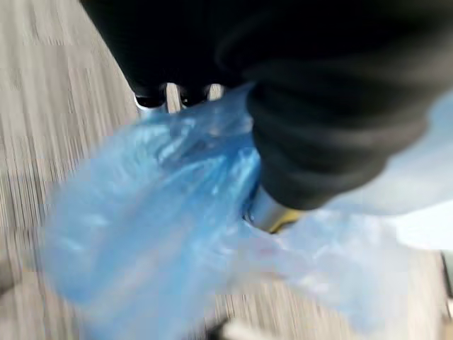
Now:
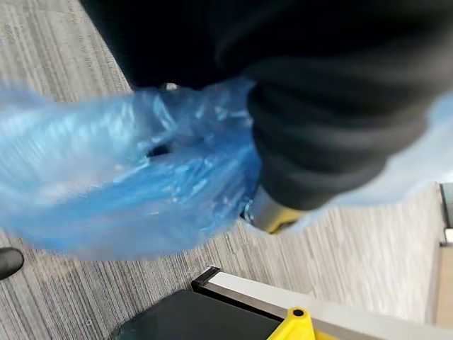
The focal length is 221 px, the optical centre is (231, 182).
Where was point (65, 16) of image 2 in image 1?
hidden
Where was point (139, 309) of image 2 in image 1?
out of view
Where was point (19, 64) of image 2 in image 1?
[94, 116]
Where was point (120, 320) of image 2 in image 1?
out of view
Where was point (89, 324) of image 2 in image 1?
out of view
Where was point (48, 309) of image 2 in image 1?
out of view
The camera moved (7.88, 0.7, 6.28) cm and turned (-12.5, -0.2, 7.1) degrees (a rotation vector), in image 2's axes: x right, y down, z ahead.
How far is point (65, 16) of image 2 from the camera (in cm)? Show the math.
In image 1: hidden, so can't triangulate
Depth by eye ≈ 55.1 cm
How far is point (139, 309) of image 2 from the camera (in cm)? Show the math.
In image 1: out of view, so can't triangulate
Depth by eye ≈ 60.6 cm
